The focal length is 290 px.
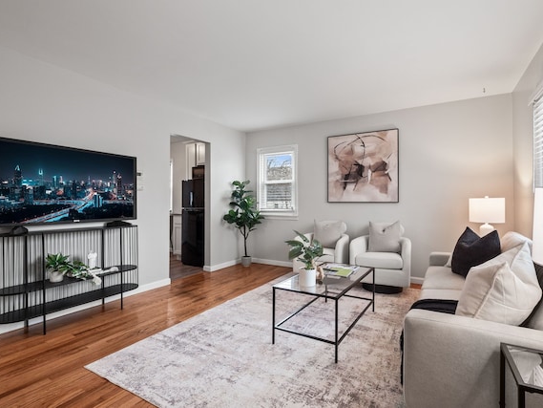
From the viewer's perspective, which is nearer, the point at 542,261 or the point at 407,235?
the point at 542,261

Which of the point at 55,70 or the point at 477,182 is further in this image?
the point at 477,182

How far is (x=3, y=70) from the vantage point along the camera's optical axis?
8.91 ft

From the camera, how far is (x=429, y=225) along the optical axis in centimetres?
413

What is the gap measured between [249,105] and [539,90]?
323cm

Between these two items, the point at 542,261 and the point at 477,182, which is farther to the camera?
the point at 477,182

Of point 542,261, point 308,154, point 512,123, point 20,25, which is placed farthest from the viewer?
point 308,154

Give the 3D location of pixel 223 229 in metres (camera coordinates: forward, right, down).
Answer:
(5.35, -0.87, 0.47)

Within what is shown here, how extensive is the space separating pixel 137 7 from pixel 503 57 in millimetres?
3284

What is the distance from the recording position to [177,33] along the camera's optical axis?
244 centimetres

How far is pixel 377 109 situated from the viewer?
4.32m

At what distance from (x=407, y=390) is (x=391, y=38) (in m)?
2.58

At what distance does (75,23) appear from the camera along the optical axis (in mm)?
2315

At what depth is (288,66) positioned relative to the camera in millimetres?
2976

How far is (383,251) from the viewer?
13.0ft

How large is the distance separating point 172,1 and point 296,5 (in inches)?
34.1

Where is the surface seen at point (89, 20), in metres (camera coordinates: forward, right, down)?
(2.27, -1.39, -1.40)

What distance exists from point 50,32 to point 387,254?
4.14m

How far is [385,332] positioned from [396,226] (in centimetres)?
183

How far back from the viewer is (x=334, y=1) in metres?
2.00

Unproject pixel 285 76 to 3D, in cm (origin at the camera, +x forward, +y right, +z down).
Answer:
(323, 16, -142)

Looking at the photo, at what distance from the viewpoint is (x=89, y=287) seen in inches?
133

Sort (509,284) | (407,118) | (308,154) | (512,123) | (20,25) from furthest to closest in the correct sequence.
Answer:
(308,154), (407,118), (512,123), (20,25), (509,284)
